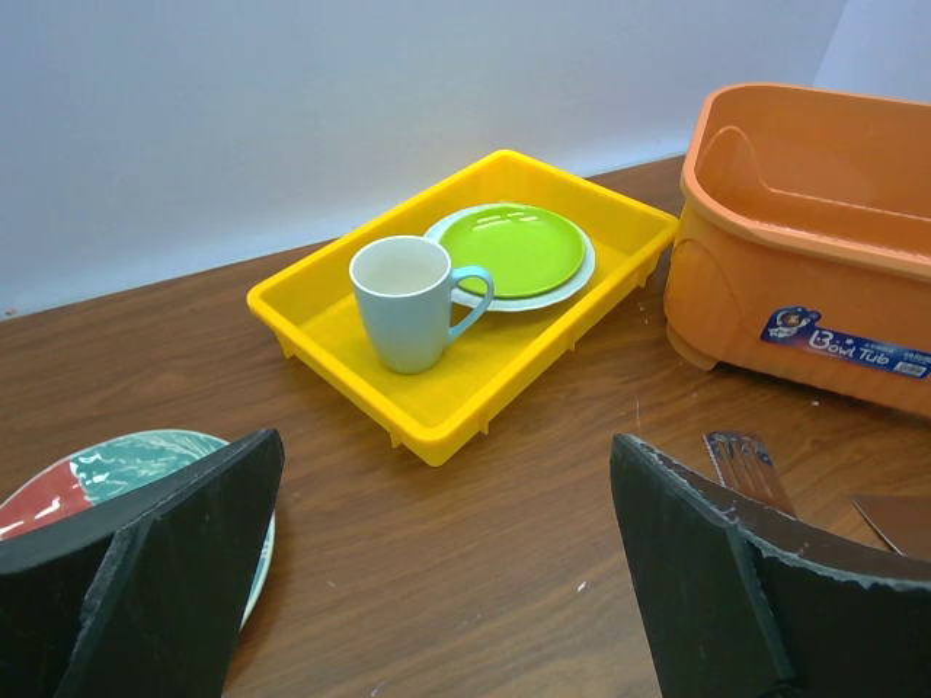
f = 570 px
What's the approach-axis offset to the yellow tray located at column 328, row 319 from the fingertips in cm? Just the number.
Answer: 32.6
What's the approach-axis offset to the white mug located at column 402, row 275 from the fingertips in cm? Just the number.
Answer: 29.6
What's the approach-axis offset to the orange plastic bin located at column 800, row 272 from the fingertips in cm? Just the number.
Answer: 22.8
Should the hand be moved left or right to match up with the orange plastic bin located at column 800, row 272?
Answer: right
